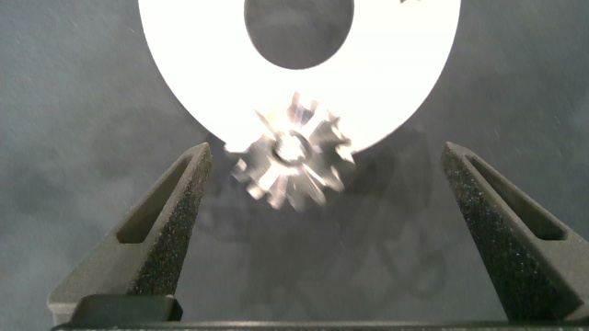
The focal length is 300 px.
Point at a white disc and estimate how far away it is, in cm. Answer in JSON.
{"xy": [373, 82], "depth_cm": 13.8}
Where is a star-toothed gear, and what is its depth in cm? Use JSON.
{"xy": [293, 161], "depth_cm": 10.9}
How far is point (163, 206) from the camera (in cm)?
9.3
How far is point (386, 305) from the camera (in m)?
0.188
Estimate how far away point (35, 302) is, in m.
0.190
